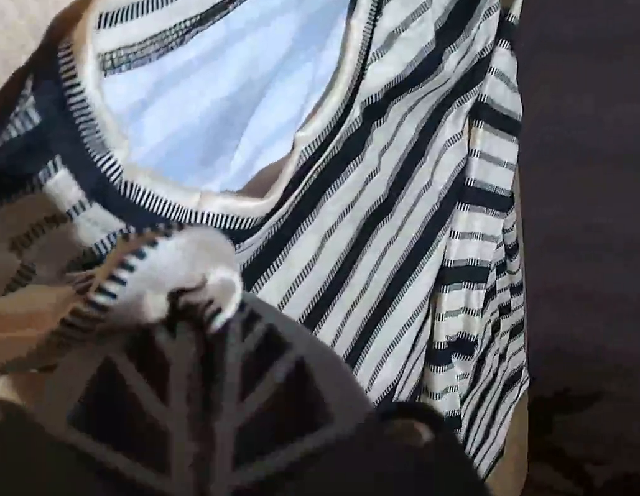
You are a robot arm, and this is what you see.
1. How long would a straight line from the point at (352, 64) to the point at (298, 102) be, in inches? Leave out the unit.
1.6
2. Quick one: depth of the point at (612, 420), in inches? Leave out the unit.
60.6
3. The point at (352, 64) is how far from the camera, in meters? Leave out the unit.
0.268
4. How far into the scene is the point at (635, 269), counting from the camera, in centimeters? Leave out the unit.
125.1
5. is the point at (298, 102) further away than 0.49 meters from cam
No
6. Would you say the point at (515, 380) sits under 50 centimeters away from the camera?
No
